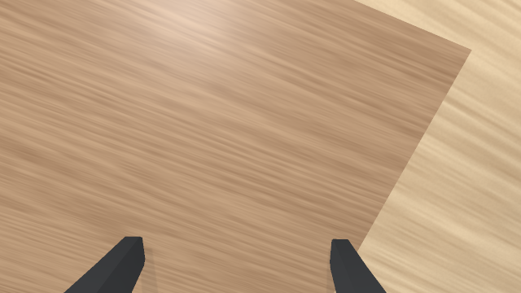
fingertip-nearest of point (465,86), point (427,195) - point (427,195)
fingertips to point (171,251) - 0.029 meters
